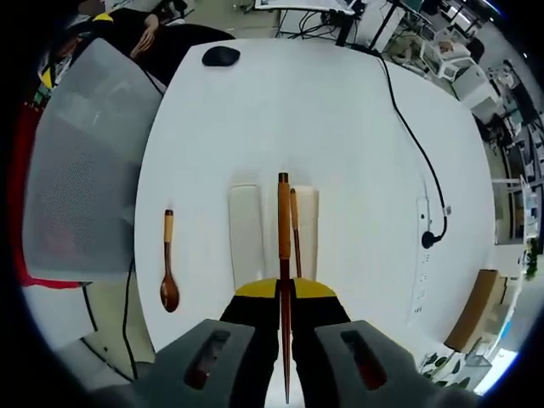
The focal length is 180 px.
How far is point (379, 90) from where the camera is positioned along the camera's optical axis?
34.3cm

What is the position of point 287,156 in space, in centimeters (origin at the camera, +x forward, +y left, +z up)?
(29.7, -1.1, 7.1)

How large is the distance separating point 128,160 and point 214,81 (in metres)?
0.258

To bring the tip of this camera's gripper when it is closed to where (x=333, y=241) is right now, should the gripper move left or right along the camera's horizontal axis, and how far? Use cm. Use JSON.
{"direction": "right", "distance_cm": 7.4}

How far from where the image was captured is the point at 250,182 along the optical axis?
28.6 centimetres

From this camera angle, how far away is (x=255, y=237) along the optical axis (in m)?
0.272

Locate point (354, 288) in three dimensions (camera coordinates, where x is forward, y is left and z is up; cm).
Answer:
(26.8, -12.9, -15.7)

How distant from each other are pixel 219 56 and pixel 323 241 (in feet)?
1.518

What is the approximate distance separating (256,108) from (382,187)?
0.283 m

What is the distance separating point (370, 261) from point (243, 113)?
356 millimetres

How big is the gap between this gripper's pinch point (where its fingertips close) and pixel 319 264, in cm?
16.1

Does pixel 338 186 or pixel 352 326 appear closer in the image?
pixel 352 326

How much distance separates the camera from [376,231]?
0.938 feet

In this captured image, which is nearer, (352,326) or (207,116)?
(352,326)

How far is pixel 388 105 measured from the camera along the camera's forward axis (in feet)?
1.103

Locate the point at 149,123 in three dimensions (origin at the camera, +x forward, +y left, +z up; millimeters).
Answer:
(310, 310, 177)

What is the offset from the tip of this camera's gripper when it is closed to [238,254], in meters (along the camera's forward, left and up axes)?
(0.139, 0.078, -0.032)

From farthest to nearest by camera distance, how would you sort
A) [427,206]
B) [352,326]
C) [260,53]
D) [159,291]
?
[260,53] > [427,206] > [159,291] > [352,326]

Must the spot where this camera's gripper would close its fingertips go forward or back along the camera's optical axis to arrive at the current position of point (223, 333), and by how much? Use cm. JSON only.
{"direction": "back", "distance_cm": 7.7}

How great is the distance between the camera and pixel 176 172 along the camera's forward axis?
0.282m

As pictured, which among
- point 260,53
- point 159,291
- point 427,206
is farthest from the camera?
point 260,53

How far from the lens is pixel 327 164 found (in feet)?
0.982

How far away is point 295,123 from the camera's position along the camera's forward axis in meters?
0.309

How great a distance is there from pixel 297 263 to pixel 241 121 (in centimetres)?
26.1

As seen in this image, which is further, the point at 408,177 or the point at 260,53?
the point at 260,53

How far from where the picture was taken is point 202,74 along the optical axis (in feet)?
1.058

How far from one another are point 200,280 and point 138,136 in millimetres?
336
